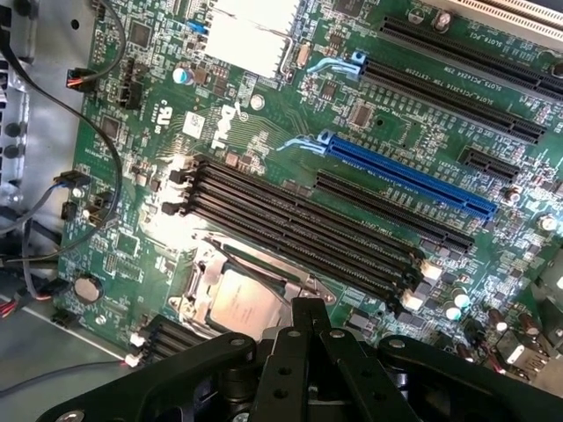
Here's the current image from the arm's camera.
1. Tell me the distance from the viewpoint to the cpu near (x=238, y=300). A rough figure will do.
22 cm
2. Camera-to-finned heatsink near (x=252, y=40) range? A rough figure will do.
17 cm
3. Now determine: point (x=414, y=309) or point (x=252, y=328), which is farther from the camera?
point (x=252, y=328)
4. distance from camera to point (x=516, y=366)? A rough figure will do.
19 cm
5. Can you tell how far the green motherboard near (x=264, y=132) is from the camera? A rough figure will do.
20 cm
